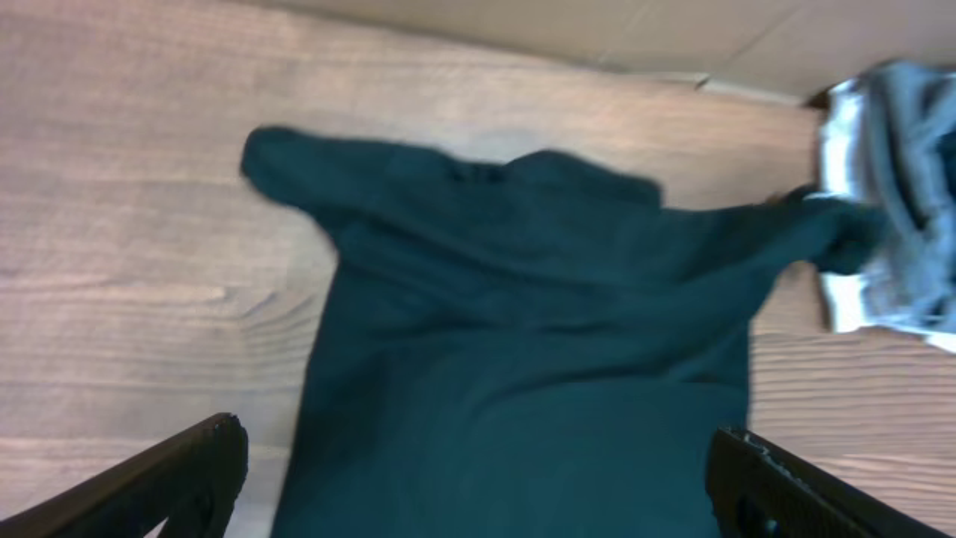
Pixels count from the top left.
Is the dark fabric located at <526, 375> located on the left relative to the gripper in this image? No.
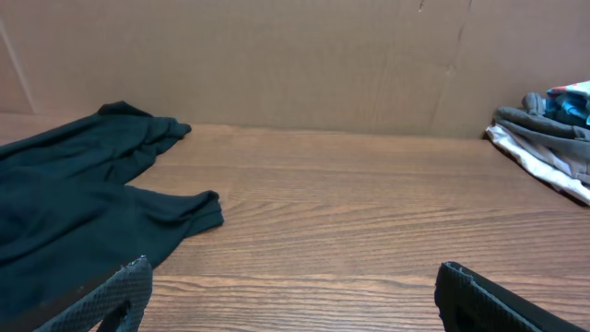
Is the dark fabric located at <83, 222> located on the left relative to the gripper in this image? Yes.
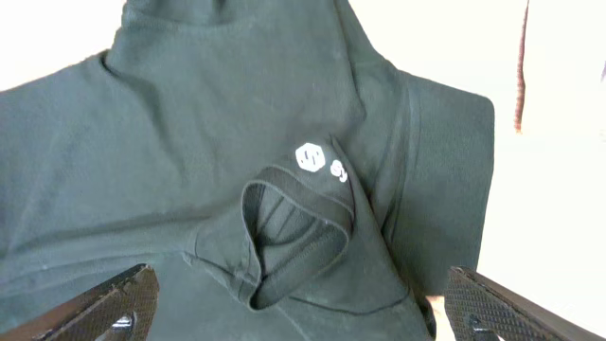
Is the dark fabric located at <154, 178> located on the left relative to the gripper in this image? Yes.
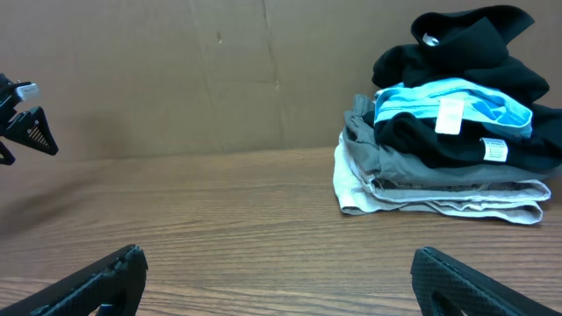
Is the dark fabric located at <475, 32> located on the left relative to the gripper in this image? No.
